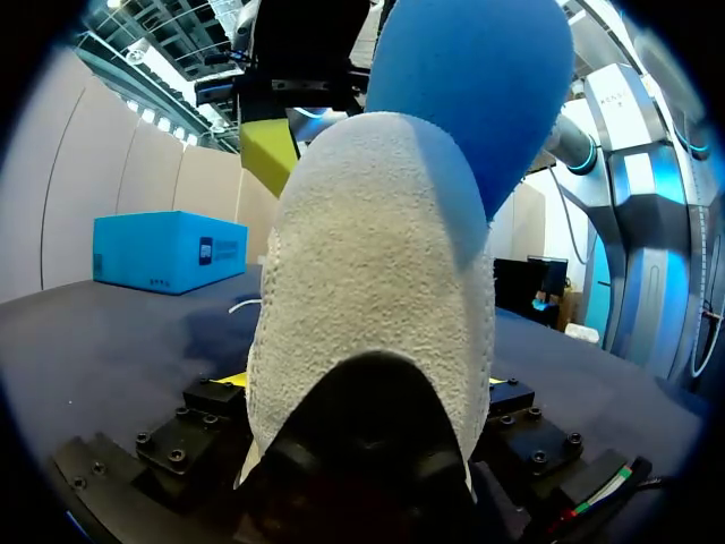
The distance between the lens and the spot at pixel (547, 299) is 196.6 centimetres.
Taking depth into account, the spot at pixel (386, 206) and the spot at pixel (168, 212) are 41.4 centimetres apart.
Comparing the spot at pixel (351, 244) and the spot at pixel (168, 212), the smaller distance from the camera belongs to the spot at pixel (351, 244).
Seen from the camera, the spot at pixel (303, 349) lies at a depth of 4.5 centimetres.
